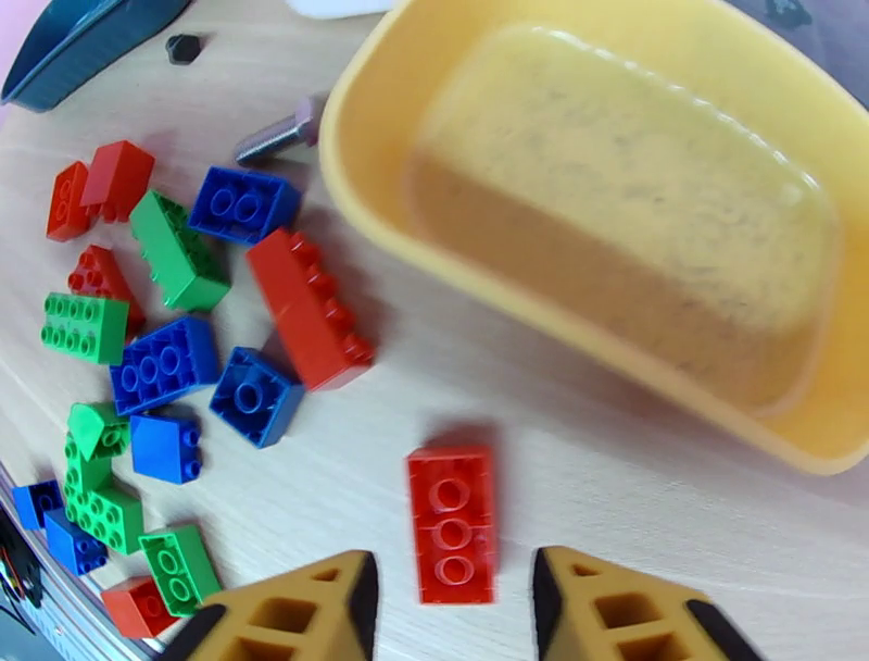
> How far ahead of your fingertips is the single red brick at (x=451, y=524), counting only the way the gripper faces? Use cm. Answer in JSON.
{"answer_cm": 6}
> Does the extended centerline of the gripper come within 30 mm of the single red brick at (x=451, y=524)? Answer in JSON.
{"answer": false}
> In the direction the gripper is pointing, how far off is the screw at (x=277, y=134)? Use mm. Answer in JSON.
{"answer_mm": 155}
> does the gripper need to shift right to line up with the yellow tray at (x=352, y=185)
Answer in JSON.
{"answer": false}
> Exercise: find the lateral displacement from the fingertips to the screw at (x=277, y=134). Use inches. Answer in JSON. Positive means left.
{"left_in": 3}
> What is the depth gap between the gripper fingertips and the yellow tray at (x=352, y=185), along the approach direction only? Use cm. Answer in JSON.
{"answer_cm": 8}
